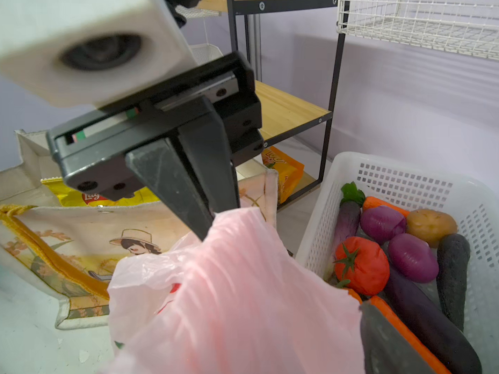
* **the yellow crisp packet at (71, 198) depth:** 10.4 inches
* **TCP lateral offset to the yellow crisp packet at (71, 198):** left by 9.0 inches
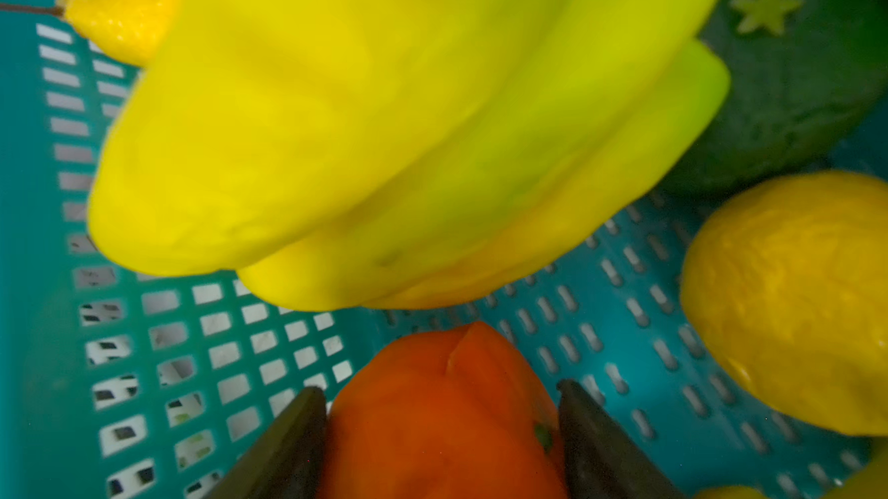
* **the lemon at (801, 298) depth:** 2.9 inches
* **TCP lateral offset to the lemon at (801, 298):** right by 3.1 inches
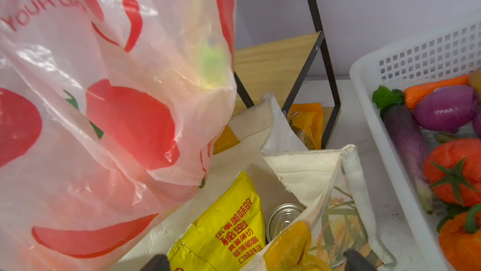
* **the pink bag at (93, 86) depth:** 4.0 inches
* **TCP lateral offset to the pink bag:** left by 2.9 inches
